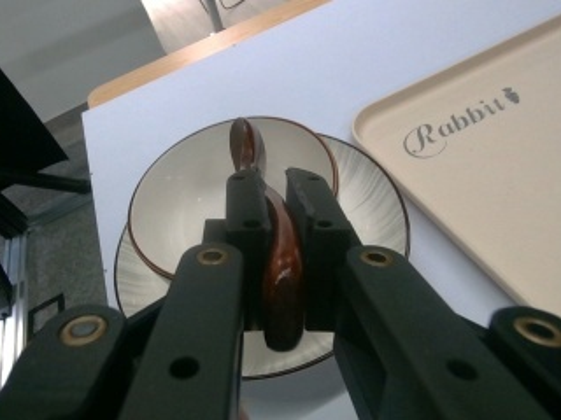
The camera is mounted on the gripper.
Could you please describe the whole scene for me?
A dark robotic gripper holds a glossy brown spoon over a pale bowl that sits on a plate with a streaked pattern. They are on a white tabletop with a wooden edge, and a beige tray with lettering on it lies to the right. A grey floor and some dark items can be seen beyond the table at the left.
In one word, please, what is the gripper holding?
Spoon
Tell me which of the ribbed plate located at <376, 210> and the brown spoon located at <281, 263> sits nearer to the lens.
The brown spoon.
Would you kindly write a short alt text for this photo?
A black gripper holds a brown spoon above a bowl and plate on a white table.
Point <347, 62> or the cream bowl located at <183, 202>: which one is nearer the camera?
The cream bowl located at <183, 202>.
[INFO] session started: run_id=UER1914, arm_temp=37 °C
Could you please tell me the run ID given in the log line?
The run ID is UER1914.
